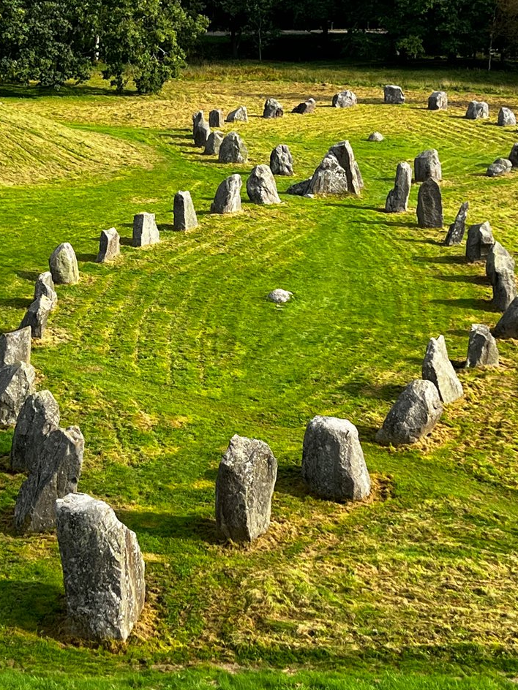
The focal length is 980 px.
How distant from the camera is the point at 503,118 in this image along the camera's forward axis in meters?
45.9

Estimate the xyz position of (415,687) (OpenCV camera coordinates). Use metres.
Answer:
(1.58, 3.46, 10.00)

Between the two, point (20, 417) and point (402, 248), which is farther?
point (402, 248)

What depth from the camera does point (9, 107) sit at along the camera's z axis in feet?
127

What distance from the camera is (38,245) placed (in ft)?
84.3

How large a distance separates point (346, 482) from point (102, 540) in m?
4.50

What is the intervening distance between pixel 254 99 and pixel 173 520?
42392 mm

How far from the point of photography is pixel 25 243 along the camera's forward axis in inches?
1017

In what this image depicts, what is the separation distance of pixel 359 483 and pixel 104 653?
4832 millimetres

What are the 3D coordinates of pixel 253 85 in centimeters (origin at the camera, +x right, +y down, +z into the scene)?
(-34, -1583, 5908)

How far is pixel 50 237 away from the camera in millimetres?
26499

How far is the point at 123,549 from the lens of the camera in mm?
10680

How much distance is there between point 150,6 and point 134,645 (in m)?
46.5

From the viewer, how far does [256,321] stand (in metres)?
21.6

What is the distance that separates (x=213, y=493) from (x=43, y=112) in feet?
114

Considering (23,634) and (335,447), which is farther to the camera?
(335,447)

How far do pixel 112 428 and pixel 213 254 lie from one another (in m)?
11.0

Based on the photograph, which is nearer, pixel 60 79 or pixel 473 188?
pixel 473 188

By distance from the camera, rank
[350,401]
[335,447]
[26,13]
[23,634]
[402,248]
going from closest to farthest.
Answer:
[23,634] → [335,447] → [350,401] → [402,248] → [26,13]

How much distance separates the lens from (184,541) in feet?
41.7

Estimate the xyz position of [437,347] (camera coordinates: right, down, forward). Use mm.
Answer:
(3224, 46, 17693)

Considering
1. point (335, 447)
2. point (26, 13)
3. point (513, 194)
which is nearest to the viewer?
point (335, 447)

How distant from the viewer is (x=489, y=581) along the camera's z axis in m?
12.2
